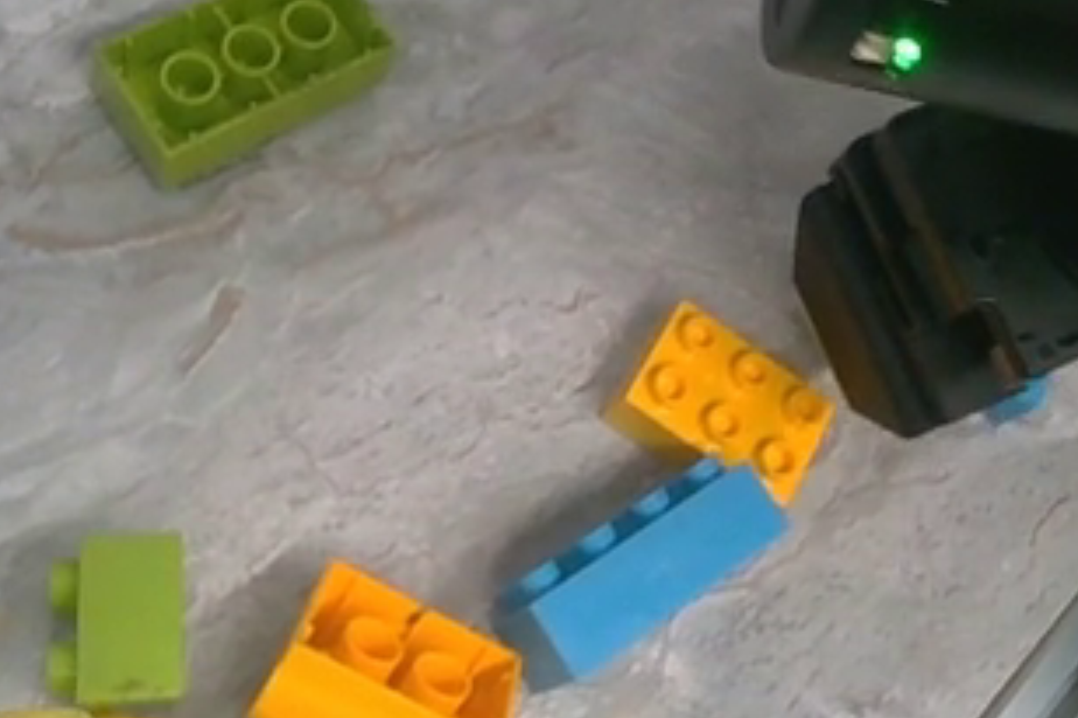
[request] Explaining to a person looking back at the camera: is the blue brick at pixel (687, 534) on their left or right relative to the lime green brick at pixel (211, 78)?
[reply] Left.
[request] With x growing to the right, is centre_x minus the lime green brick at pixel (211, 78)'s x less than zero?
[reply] No.
